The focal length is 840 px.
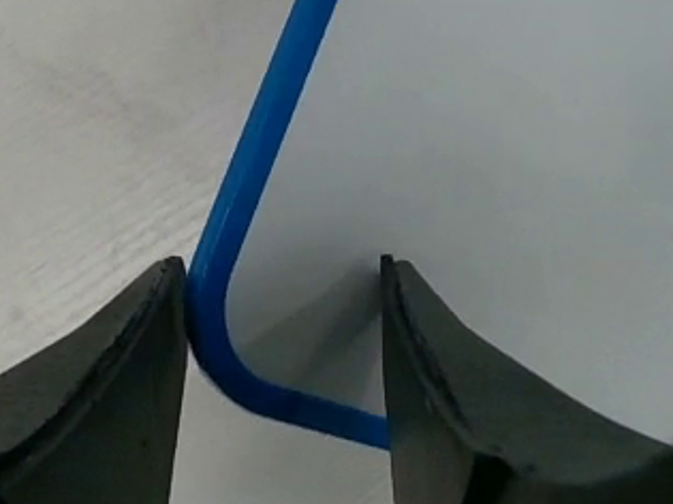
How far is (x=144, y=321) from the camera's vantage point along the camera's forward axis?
0.110 m

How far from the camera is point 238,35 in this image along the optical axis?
0.930 feet

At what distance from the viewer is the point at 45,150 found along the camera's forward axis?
0.277 m

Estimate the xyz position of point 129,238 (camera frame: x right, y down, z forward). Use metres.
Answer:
(-0.069, -0.005, 0.277)

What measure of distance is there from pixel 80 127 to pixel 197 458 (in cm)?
11.6

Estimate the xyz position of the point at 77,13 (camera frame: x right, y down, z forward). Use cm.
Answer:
(-8.9, -8.2, 28.0)

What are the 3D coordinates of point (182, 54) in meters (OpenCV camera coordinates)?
(-0.053, -0.068, 0.282)

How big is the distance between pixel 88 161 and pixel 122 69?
33mm

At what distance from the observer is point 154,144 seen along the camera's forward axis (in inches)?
11.00

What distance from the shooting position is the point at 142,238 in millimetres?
278

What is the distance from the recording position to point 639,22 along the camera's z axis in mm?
202

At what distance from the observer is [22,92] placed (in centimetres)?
27.7

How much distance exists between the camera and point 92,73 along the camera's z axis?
0.279 metres

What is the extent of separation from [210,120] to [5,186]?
0.072 metres

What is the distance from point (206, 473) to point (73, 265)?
0.080 m

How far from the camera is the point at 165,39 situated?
28.1cm
